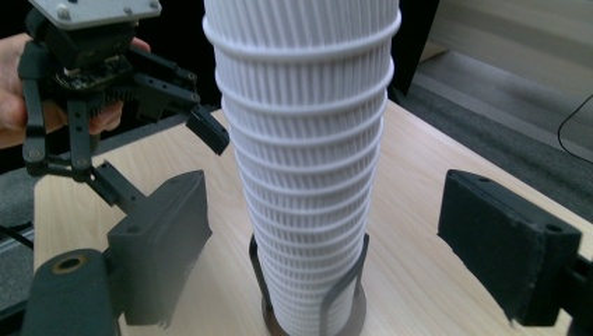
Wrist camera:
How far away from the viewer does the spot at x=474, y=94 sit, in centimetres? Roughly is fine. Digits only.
174
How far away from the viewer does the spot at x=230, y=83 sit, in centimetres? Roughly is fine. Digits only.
12
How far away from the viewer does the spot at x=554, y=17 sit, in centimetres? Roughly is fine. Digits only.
122
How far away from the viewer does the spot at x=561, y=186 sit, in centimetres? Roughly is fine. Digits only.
125
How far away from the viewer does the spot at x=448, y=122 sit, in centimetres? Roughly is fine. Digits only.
159
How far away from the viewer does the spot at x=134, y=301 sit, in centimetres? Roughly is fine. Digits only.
7
